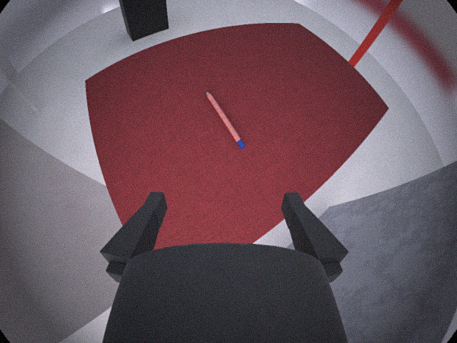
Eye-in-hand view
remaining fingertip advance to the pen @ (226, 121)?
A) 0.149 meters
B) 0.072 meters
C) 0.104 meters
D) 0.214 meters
D)
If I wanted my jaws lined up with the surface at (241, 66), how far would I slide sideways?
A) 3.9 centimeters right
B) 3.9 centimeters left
A)
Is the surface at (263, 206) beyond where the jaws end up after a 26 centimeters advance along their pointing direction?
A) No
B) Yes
A)
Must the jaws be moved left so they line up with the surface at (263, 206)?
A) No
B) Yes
A)
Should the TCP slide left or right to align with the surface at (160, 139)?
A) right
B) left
B)
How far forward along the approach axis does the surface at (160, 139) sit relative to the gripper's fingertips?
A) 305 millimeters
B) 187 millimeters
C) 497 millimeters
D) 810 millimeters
B)
